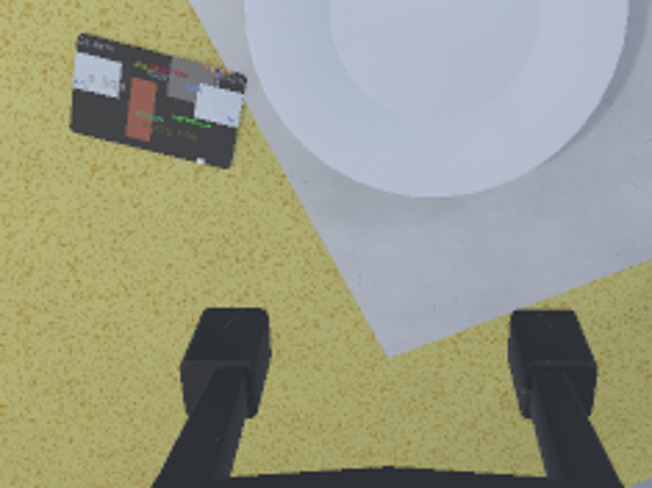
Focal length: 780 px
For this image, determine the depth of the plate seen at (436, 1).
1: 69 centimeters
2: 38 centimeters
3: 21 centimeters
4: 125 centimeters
2
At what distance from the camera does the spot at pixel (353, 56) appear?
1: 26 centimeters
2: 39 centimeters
2
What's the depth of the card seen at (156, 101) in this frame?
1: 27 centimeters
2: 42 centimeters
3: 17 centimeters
2
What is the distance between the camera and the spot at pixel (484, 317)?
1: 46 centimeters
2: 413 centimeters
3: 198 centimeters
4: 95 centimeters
1
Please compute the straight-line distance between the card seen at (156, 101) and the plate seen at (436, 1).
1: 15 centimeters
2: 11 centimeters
1
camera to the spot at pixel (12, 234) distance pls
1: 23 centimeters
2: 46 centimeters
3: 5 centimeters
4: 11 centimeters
2
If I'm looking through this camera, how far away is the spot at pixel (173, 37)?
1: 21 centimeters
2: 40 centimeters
2
